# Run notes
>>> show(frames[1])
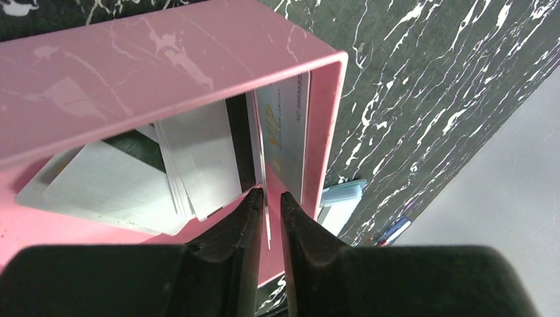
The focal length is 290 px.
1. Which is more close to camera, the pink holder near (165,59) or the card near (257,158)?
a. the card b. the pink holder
b
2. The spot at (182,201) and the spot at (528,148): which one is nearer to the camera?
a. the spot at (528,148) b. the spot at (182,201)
b
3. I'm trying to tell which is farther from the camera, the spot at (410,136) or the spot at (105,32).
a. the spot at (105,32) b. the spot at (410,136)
b
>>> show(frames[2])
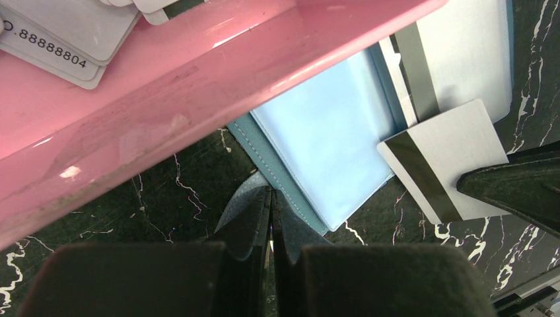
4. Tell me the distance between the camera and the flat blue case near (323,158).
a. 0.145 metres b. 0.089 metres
a
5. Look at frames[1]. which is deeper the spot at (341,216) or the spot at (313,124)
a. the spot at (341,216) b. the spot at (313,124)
a
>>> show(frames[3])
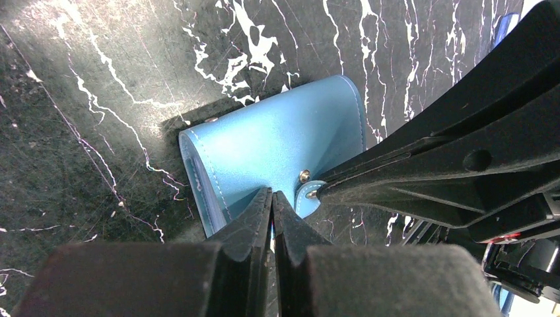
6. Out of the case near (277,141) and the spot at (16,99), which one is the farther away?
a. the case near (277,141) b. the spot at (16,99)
a
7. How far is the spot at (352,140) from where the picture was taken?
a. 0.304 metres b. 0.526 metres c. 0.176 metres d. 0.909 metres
c
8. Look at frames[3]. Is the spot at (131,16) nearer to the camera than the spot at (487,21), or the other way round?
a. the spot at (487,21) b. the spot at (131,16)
b
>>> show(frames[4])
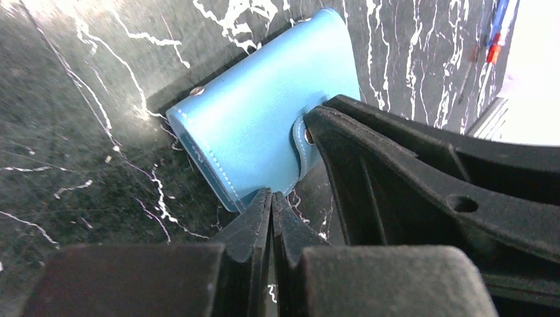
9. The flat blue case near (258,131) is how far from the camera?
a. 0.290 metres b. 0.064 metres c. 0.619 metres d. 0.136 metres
d
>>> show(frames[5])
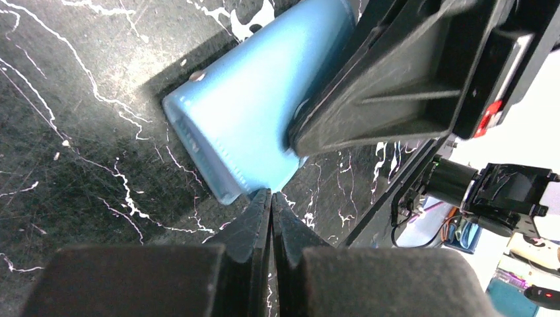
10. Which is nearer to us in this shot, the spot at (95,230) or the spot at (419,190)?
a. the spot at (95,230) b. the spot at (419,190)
a
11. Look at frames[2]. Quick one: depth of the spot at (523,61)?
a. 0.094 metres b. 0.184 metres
b
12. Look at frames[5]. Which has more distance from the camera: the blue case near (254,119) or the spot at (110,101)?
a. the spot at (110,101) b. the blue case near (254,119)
b
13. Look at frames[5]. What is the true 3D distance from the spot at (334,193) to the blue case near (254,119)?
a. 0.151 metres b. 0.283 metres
a
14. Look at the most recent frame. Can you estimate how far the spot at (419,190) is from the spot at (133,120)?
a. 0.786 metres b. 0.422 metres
b
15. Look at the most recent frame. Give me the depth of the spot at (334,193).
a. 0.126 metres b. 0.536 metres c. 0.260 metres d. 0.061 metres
c
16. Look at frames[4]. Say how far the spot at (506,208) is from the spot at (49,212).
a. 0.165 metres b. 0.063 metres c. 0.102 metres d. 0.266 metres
a
